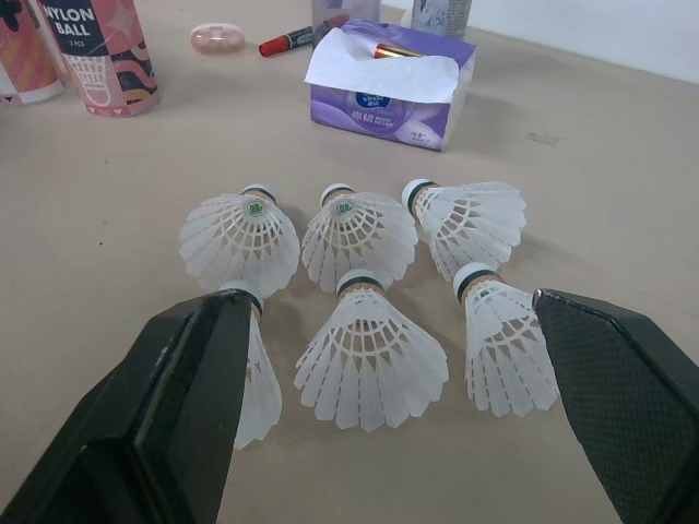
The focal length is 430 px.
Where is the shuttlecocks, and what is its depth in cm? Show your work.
Position in the image: (359, 235)
Edges: (303, 243), (416, 236)
Size in pixels = sqrt((416 - 303)**2 + (243 - 236)**2) = 113 px
Actual size ~ 6.4 cm
Depth = focal length * actual size / size in pixels = 430 * 6.4 / 113 = 24.4 cm
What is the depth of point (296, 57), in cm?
48.3
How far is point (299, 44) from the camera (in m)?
0.494
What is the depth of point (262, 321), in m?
0.221
